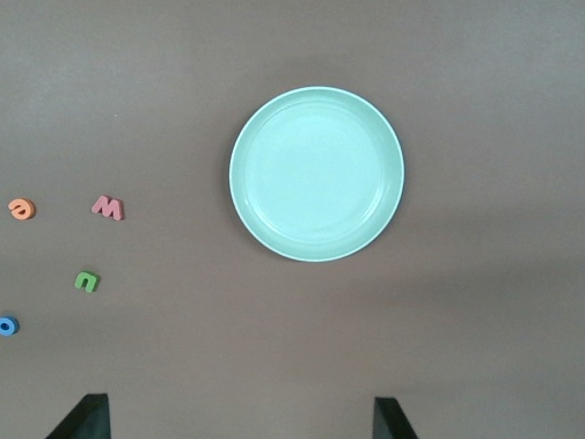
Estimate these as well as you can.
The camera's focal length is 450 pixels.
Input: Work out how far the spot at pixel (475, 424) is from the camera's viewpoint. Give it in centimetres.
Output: 61
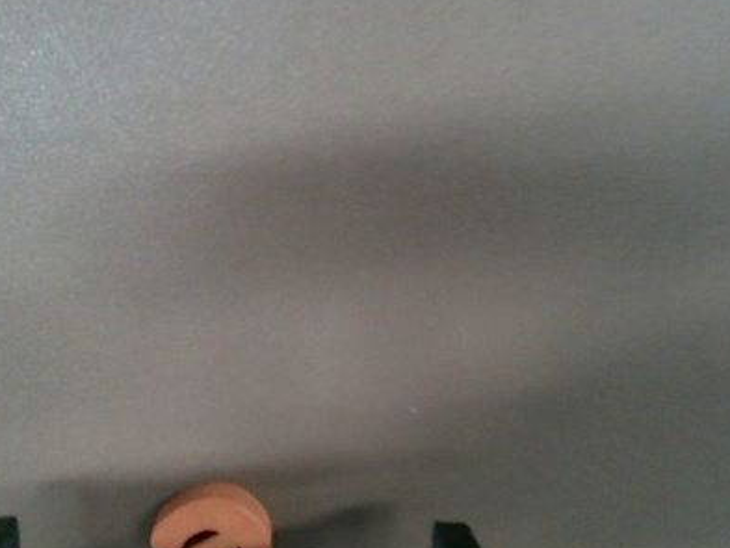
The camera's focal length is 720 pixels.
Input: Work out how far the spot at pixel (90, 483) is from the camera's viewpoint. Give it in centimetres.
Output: 16
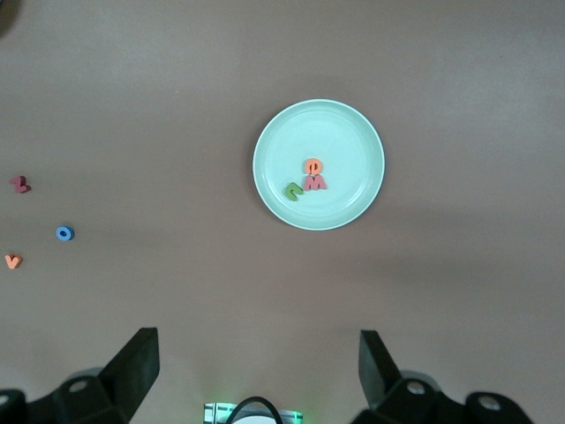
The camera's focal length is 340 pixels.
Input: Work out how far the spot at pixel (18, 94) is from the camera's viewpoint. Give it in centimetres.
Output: 52
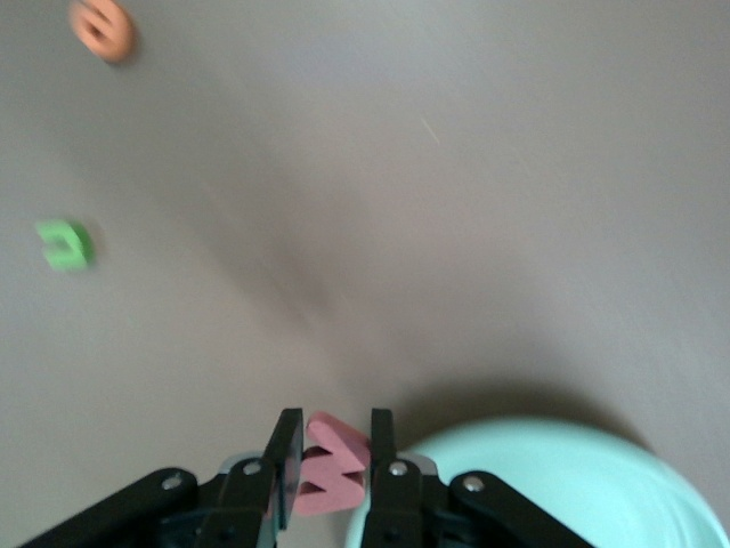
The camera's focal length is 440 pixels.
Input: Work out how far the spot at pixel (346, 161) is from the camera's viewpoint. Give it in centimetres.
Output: 22
